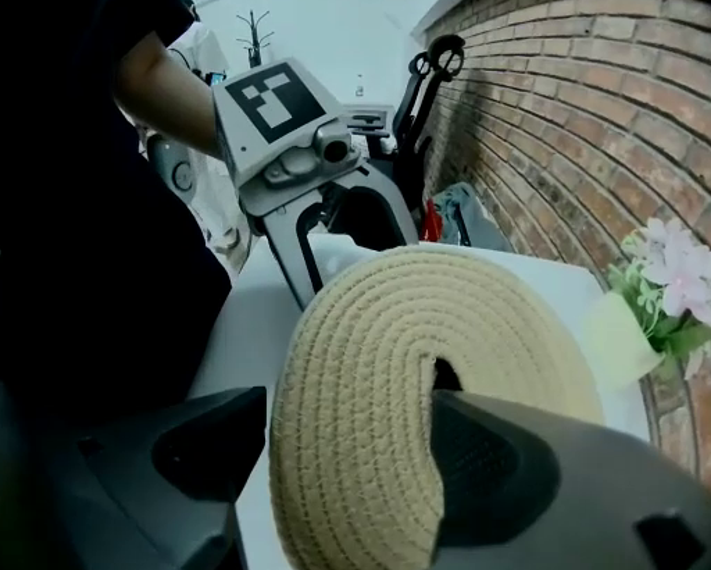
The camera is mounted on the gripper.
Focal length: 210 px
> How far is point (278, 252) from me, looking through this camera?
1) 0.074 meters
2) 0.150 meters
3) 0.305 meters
2) 0.150 meters
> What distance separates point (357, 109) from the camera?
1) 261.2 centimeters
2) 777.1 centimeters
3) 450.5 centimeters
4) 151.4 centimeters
4) 151.4 centimeters
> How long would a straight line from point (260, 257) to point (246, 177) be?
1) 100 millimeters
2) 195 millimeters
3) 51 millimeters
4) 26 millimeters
2) 195 millimeters
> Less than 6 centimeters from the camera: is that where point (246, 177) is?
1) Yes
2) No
2) No
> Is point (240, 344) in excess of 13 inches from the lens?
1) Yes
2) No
2) No
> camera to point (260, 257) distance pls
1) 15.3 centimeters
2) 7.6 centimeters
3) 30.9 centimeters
3) 30.9 centimeters
